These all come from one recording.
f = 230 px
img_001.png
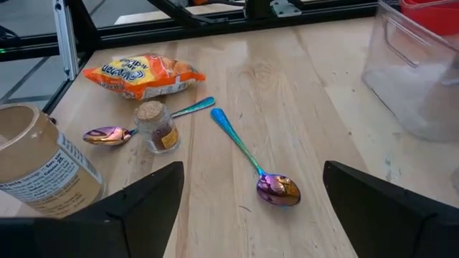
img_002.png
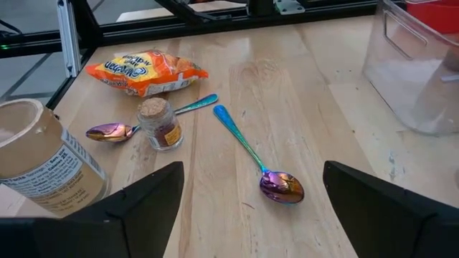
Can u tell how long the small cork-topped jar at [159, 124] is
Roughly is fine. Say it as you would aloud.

six centimetres

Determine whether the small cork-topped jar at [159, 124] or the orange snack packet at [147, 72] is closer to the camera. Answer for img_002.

the small cork-topped jar

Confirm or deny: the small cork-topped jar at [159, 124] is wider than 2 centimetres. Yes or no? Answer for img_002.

yes

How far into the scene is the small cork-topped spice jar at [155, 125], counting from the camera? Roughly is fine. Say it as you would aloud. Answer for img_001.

twenty-five centimetres

